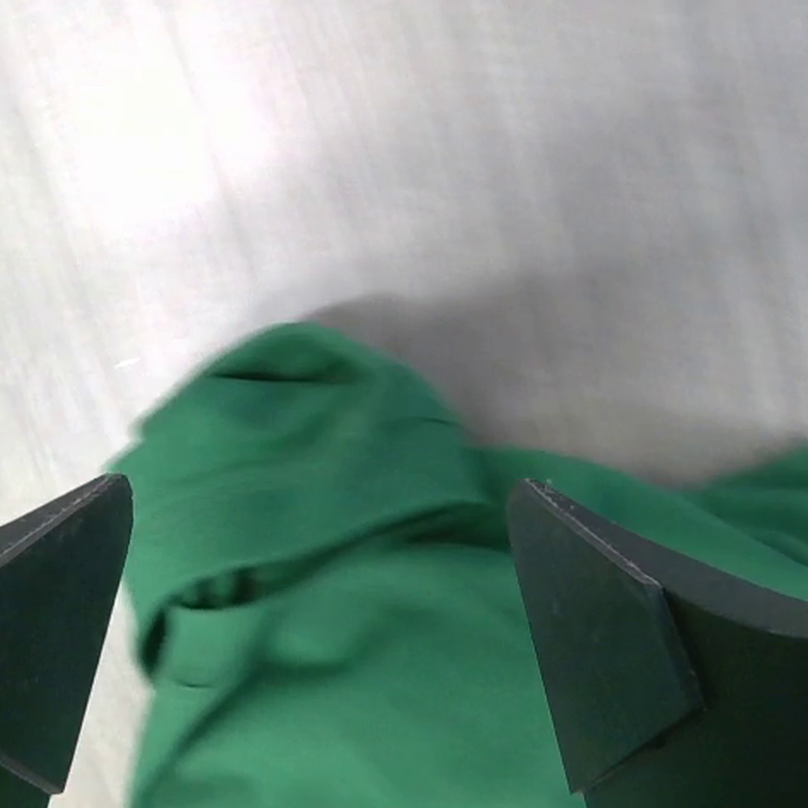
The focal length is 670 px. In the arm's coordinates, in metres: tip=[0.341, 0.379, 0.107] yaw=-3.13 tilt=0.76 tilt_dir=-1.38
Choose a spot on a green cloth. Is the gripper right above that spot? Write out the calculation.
Green cloth: pixel (339, 656)
Going straight down, the gripper lands at: (343, 453)
Gap right in the image ~ -0.001 m
Gap up in the image ~ -0.061 m
Image right, in the arm's axes = (cos(yaw), sin(yaw)) = (cos(-3.13), sin(-3.13)) = (-1.000, -0.012)
Image up, in the arm's axes = (-sin(yaw), cos(yaw)) = (0.012, -1.000)
Move = gap right * image right + gap up * image up = -0.001 * (-1.000, -0.012) + (-0.061) * (0.012, -1.000) = (0.000, 0.061) m
New position = tip + move = (0.341, 0.379) + (0.000, 0.061) = (0.341, 0.440) m
Distance to move = sqrt(0.000**2 + 0.061**2) = 0.061 m
Lined up (within 0.02 m)? 0.061 >= 0.02, so no
